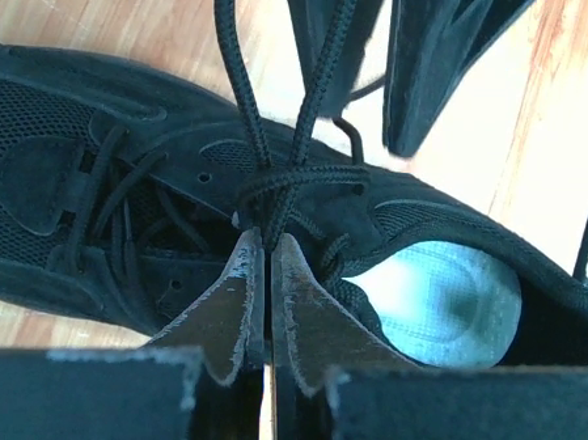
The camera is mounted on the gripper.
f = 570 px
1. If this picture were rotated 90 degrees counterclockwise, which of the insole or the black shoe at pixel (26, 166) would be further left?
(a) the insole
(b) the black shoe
b
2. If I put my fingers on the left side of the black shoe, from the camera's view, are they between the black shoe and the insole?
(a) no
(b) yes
a
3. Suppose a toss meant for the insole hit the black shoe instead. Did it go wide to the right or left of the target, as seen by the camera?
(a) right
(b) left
b
